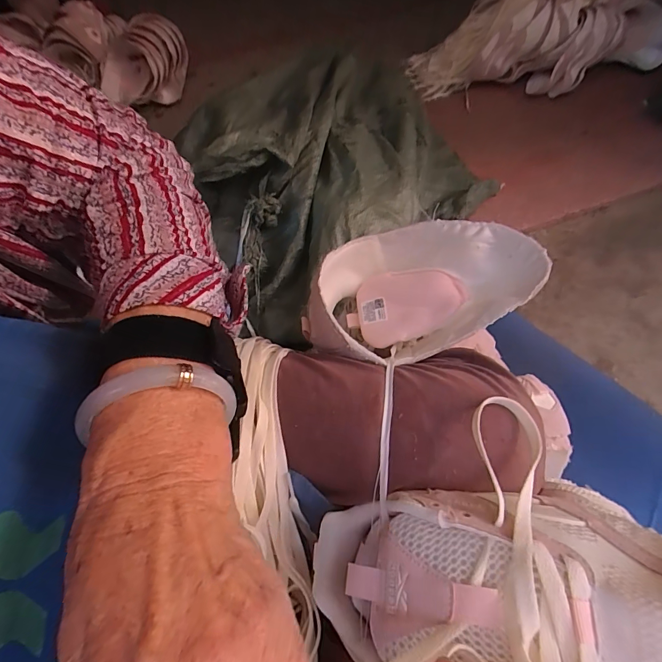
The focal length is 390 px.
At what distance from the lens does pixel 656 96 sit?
100.0cm

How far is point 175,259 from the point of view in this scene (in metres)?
0.192

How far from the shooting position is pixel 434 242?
1.295 feet

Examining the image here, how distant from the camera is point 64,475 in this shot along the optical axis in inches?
8.06

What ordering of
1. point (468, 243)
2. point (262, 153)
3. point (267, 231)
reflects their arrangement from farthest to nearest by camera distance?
point (267, 231) → point (262, 153) → point (468, 243)

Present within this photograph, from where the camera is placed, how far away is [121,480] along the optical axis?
0.144 meters

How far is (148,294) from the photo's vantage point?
0.177 m

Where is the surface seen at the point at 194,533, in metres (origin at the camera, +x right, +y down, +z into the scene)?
(-0.048, 0.071, 0.137)

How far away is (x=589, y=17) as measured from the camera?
0.994m

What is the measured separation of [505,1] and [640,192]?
0.670m

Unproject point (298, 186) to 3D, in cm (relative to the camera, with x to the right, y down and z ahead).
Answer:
(-5.9, -26.0, 69.1)

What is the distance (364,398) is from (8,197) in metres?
0.229

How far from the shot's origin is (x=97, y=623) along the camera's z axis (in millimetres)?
114

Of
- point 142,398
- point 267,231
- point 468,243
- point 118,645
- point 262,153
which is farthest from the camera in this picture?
point 267,231

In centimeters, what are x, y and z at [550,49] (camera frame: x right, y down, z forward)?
(56.6, -72.9, 99.9)

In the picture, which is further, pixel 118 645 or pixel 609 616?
pixel 609 616

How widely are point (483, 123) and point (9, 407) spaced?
4.381 ft

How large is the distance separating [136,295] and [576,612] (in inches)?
9.46

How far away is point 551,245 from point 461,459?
789 mm

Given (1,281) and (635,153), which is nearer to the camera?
(1,281)

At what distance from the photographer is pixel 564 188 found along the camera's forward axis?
0.940m

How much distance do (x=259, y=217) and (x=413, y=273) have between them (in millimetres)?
359

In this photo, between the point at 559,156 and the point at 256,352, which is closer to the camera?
the point at 256,352
